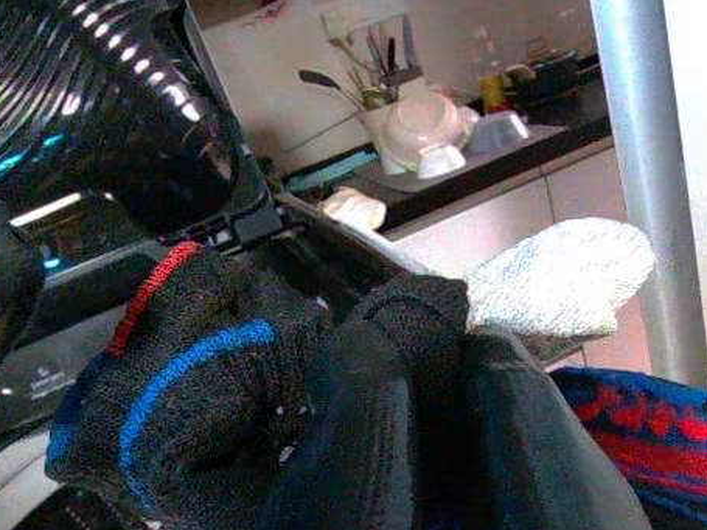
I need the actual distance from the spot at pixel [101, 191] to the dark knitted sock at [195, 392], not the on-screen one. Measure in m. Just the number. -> 0.541
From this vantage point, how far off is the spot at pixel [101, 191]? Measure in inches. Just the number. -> 23.3
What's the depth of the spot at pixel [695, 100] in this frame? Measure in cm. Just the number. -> 23.4
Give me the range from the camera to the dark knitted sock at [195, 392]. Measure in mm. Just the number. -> 100
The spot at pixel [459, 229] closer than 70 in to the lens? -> yep
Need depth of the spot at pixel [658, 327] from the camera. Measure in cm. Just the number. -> 31.3
